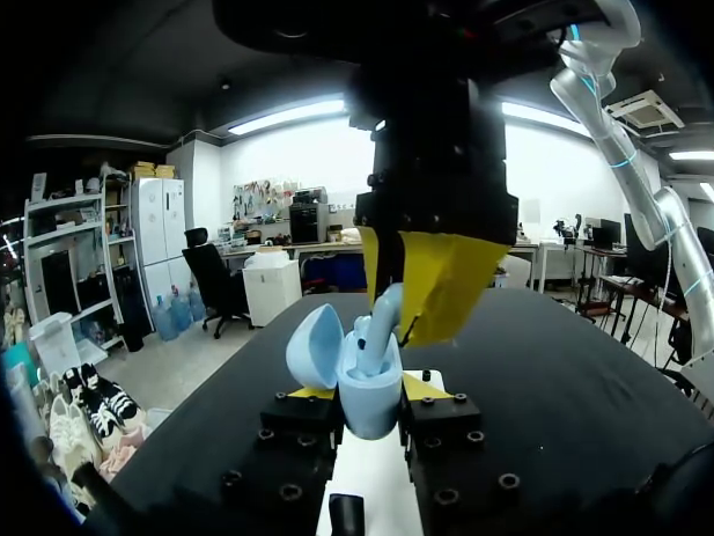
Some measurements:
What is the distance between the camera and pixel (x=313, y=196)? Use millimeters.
2741 mm
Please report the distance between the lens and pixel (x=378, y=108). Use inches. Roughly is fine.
3 in
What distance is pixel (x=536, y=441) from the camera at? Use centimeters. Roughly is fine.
14 cm
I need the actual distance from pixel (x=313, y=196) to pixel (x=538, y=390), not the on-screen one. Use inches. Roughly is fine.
111 in
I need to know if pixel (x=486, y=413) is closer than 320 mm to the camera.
yes
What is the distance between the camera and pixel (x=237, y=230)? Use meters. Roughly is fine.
3.35 m
